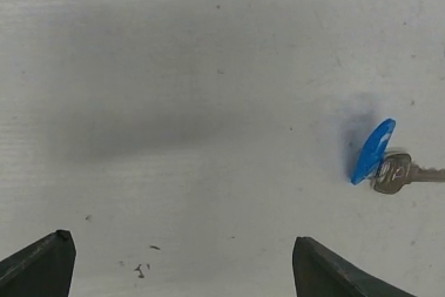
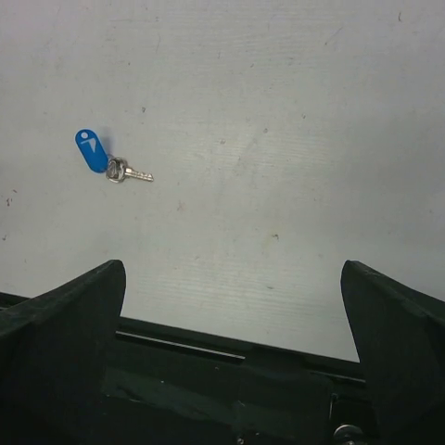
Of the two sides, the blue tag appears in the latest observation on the left.
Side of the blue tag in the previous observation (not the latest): right.
